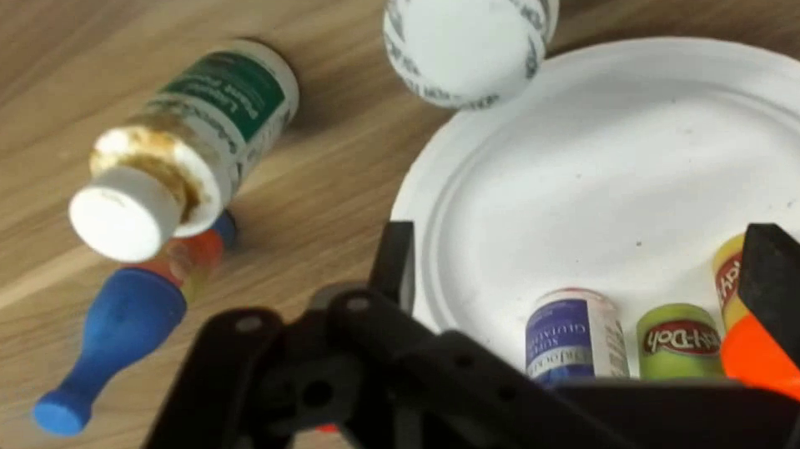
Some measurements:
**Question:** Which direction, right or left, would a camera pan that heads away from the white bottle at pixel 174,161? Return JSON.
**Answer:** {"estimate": "right"}

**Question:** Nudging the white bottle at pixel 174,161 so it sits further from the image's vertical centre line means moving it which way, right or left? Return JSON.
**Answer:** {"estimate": "left"}

